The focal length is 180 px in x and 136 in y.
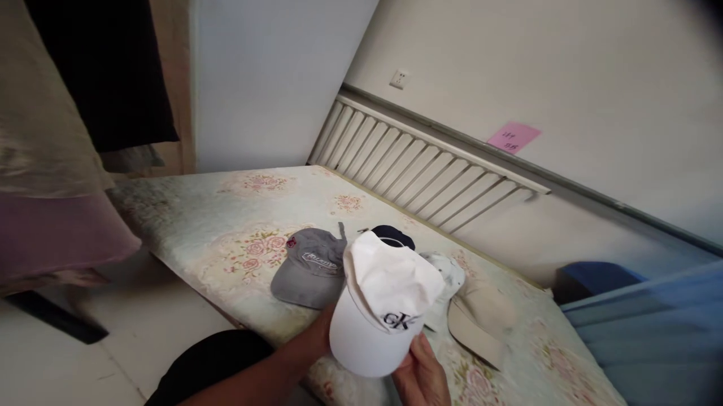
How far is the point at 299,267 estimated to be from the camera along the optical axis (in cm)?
40.9

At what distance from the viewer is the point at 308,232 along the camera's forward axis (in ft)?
1.764

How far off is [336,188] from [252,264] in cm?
63.2

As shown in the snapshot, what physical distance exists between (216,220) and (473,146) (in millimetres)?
1042

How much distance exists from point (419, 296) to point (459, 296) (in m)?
0.413

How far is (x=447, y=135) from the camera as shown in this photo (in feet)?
2.864

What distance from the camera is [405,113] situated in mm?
923

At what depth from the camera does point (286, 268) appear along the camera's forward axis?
0.419 m

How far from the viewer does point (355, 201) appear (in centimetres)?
89.7

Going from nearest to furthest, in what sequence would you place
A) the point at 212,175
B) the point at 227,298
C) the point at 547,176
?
the point at 227,298 < the point at 212,175 < the point at 547,176

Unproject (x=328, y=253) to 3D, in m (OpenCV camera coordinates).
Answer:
(-0.089, 0.187, 0.506)

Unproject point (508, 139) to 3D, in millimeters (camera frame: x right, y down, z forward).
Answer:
(652, -374, 800)

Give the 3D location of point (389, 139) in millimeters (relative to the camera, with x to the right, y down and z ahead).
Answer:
(162, -470, 1010)

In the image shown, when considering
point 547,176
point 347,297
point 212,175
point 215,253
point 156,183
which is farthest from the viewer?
point 547,176

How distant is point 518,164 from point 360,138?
0.810 m

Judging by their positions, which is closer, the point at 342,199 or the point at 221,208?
the point at 221,208

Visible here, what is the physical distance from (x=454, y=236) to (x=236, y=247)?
3.443ft

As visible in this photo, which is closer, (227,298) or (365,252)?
(365,252)

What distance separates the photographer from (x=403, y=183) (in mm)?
1082

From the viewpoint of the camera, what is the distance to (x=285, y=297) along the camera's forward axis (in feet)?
1.174

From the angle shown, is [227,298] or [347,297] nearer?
[347,297]

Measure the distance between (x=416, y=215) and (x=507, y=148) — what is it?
1.981ft

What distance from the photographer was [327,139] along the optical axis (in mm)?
1177
